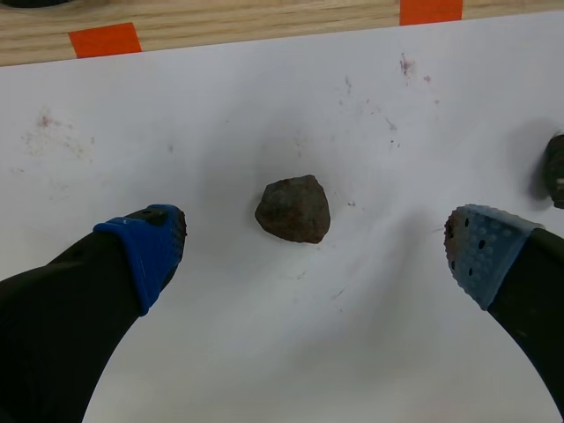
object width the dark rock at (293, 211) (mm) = 25
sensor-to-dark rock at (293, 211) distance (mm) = 110
